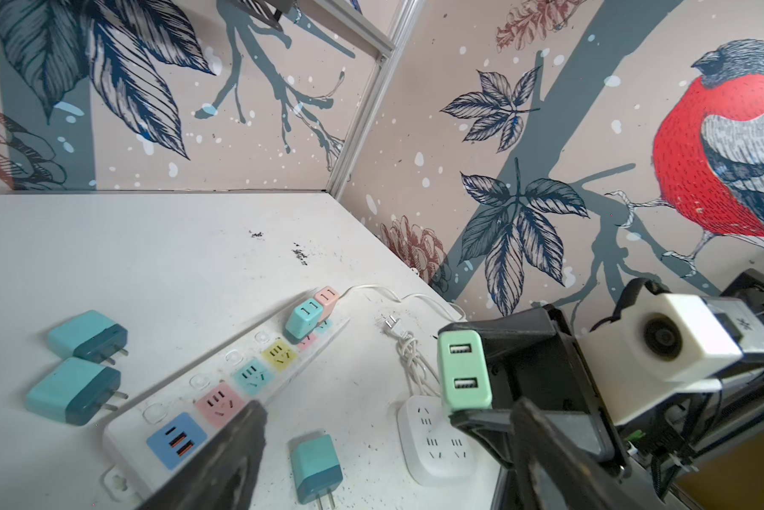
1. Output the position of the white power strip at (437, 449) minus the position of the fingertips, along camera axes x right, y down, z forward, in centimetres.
(6.7, 19.1, 27.7)
